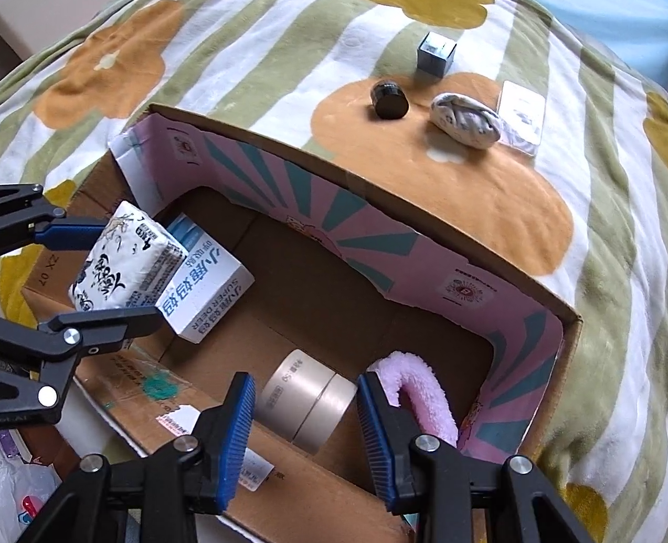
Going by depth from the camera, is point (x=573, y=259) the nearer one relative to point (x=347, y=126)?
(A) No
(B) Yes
(B) Yes
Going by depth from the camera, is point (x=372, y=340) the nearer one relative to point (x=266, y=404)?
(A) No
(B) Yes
(A) No
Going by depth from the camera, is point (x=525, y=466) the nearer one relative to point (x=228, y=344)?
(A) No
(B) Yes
(B) Yes
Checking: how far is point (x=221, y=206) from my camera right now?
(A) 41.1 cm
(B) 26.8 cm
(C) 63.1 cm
(B) 26.8 cm
